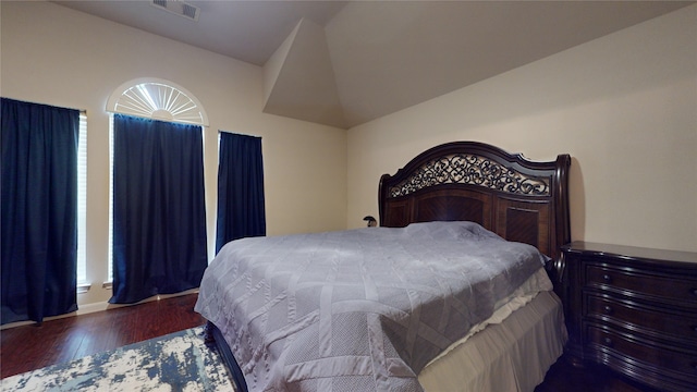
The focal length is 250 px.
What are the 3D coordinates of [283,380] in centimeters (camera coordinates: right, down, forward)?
(-20, 57, 78)

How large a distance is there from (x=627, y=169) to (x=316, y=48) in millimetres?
3041

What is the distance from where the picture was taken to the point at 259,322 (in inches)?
42.3

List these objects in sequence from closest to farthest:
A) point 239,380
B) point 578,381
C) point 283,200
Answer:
point 239,380 → point 578,381 → point 283,200

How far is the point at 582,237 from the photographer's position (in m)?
1.98

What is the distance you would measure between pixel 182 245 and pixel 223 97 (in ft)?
6.14

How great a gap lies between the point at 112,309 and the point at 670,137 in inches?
187

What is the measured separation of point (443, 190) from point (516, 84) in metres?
1.19

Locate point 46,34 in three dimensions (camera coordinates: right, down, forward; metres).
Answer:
(-2.76, -1.48, 2.31)

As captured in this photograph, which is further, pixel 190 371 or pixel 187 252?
pixel 187 252

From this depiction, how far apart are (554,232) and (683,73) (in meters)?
1.23

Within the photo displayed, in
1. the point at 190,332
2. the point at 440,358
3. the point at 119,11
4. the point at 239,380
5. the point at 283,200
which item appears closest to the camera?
the point at 440,358

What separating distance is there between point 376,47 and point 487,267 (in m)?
2.43

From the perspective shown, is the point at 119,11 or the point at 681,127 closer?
the point at 681,127

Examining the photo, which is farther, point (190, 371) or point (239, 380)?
point (190, 371)

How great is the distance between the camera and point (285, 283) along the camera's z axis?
112cm

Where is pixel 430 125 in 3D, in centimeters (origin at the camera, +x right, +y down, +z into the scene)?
(100, -85, 308)

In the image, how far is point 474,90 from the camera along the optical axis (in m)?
2.67

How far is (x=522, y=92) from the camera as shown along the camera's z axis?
2.32m

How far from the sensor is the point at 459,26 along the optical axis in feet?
7.32

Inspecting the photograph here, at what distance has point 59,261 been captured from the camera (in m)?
2.32

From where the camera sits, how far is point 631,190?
69.6 inches

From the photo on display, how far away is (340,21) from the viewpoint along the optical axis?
2.64 metres
